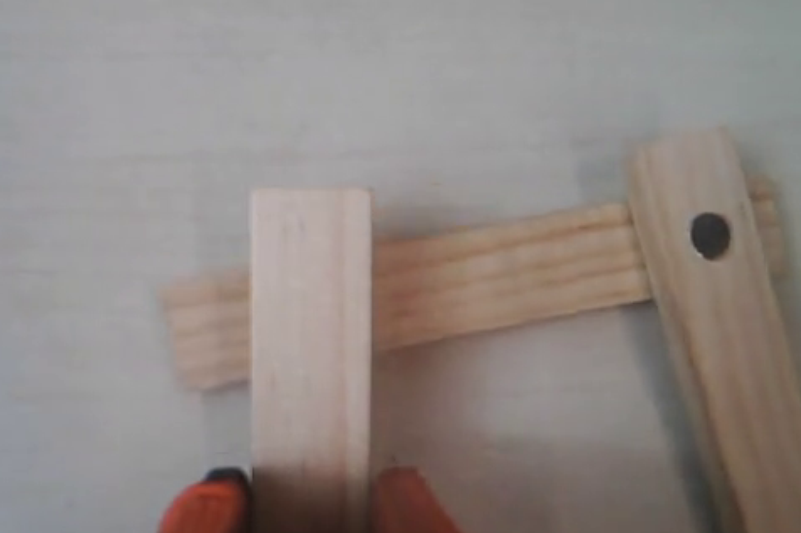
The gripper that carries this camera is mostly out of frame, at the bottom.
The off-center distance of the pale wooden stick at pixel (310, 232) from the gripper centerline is 1 mm to the left.
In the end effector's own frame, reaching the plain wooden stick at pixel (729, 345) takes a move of 65 mm to the right, 20 mm up and 21 mm forward.
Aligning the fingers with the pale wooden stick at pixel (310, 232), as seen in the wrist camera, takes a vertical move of 43 mm up.
